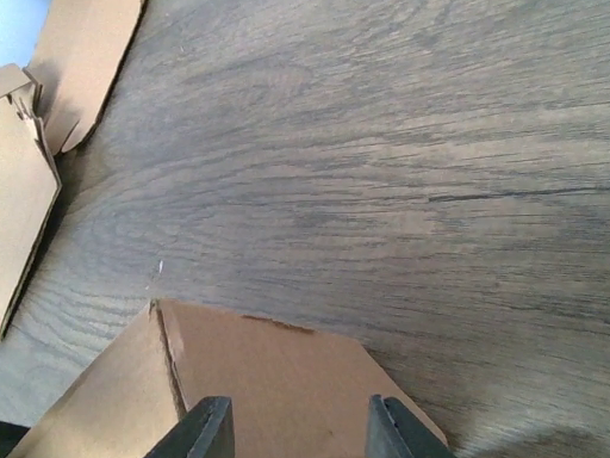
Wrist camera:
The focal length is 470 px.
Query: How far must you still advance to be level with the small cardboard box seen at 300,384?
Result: Approx. 3.4 centimeters
